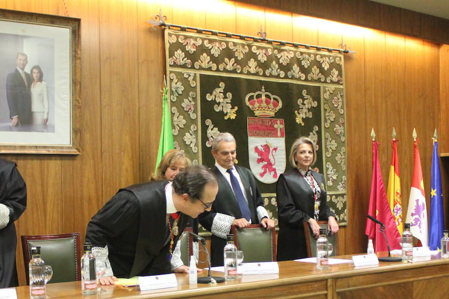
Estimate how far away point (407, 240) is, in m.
3.107
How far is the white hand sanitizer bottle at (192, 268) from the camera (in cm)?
247.3
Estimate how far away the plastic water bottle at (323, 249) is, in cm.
295.1
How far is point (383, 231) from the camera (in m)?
3.107
